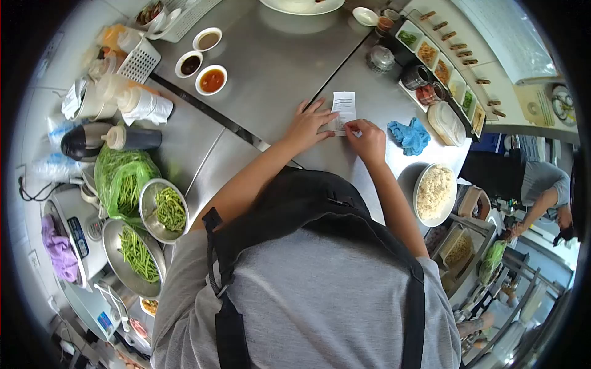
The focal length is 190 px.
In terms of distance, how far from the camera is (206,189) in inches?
17.93

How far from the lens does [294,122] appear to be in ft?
1.349

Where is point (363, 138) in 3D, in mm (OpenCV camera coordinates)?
(144, -119, 383)

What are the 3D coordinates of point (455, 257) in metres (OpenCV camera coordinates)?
(1.080, 0.440, 0.898)

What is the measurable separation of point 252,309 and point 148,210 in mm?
465

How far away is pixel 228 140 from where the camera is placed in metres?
0.435

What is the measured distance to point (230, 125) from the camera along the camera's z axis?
1.423 feet

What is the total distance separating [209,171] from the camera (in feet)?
1.466

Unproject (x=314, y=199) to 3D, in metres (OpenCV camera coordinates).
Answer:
(0.025, 0.009, 0.280)

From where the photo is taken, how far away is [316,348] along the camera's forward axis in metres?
0.119

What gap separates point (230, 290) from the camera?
155 millimetres

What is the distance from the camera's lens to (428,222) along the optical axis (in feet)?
1.595

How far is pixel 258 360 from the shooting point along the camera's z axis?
0.106m

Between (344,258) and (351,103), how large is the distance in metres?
0.406

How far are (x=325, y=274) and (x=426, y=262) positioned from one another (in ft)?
0.766
